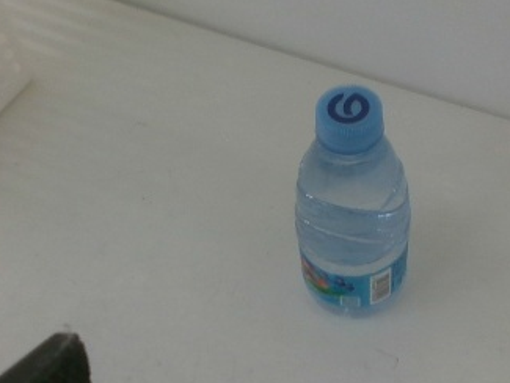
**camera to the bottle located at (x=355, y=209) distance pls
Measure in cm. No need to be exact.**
35

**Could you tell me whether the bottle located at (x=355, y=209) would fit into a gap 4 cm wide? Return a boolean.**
False

